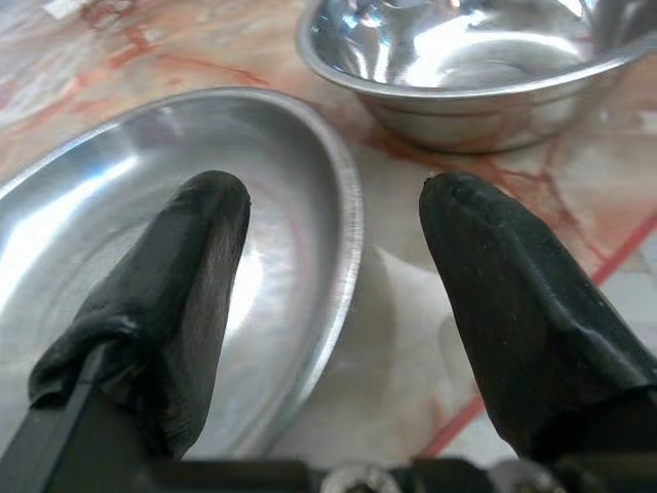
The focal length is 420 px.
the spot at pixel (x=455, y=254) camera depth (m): 0.079
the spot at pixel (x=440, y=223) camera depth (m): 0.085
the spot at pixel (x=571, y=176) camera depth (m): 0.141
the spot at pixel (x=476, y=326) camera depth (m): 0.072
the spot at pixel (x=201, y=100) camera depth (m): 0.186
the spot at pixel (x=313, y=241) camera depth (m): 0.135
